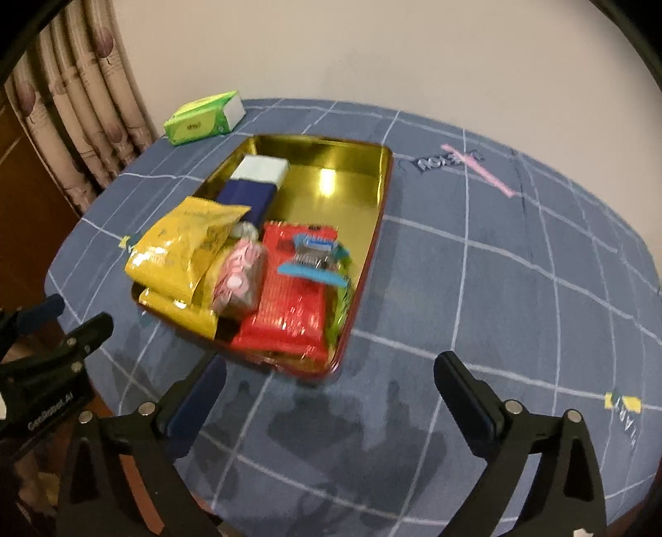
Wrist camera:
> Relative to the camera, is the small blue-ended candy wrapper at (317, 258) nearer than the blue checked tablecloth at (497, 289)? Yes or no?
Yes.
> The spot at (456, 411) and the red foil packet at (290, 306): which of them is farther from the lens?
The red foil packet at (290, 306).
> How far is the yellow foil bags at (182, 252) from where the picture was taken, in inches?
Roughly 6.2 in.
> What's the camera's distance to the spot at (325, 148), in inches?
Roughly 10.5 in.
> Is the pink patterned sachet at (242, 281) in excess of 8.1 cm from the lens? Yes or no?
Yes.
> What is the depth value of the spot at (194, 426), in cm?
Roughly 7.0 cm.
